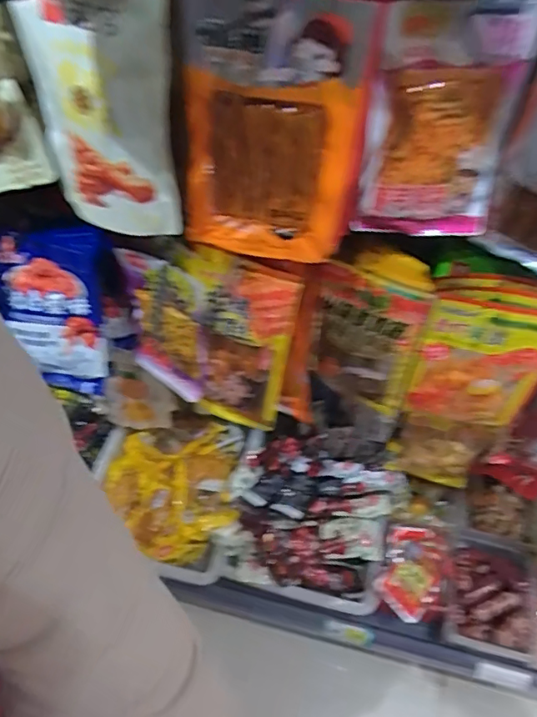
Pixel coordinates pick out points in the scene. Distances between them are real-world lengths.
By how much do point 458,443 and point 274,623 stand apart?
21.41 inches

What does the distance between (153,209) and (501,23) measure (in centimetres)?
39.9

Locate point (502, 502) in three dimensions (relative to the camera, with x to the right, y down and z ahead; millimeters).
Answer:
(515, 317, 1181)

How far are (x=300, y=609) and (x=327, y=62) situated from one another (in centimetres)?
99.4

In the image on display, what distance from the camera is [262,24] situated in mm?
470

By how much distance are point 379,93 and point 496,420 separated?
480 millimetres

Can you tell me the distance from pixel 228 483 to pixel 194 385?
325mm

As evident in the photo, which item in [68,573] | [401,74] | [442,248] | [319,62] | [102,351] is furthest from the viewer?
[102,351]

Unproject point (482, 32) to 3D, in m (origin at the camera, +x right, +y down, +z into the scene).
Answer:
(0.207, -0.314, 0.505)

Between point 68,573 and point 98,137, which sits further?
point 98,137

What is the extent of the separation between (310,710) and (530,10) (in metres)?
1.259

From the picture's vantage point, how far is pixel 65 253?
721mm

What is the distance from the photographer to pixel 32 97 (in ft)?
1.951

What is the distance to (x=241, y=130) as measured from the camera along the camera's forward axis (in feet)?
1.746

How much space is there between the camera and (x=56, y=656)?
257 mm

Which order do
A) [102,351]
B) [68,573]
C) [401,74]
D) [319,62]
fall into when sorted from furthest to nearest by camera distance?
[102,351], [401,74], [319,62], [68,573]

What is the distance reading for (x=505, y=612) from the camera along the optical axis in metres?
1.009

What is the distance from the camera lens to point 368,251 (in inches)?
27.21

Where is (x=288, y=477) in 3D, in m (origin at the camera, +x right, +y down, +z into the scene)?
(0.044, 0.254, 1.142)

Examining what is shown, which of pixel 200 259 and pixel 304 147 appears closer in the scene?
pixel 304 147

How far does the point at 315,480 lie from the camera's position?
44.36 inches

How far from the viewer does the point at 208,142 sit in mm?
554

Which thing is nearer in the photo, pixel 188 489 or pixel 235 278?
pixel 235 278
